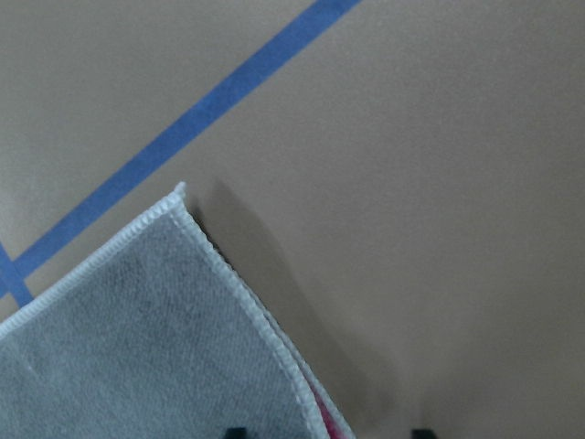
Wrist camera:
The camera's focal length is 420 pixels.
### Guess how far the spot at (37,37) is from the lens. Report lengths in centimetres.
About 18.0 centimetres.

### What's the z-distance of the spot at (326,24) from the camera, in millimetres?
Maybe 146 millimetres.

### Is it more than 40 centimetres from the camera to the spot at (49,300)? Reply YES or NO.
NO

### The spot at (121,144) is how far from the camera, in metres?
0.173 metres.

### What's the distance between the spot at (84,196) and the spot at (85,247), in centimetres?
I get 2.2 centimetres.

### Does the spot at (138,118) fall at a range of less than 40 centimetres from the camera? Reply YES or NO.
YES

